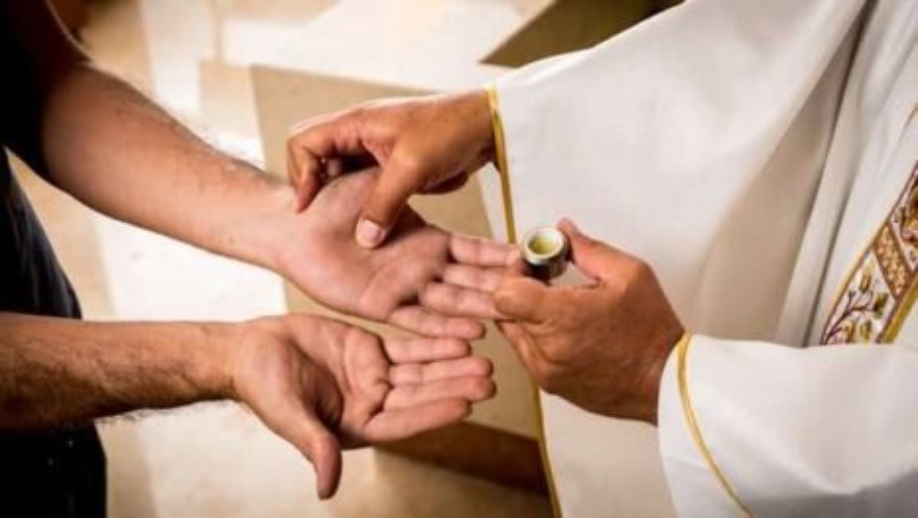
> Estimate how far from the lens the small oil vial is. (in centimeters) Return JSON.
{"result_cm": 102.0}
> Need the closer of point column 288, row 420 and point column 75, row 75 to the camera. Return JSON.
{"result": "point column 288, row 420"}
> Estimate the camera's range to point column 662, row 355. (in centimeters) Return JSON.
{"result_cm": 98.5}
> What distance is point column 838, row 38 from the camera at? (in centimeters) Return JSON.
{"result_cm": 105.6}
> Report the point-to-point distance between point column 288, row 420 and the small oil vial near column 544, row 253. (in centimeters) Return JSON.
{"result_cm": 21.5}
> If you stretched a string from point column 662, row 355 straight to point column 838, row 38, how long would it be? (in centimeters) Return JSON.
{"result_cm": 27.7}
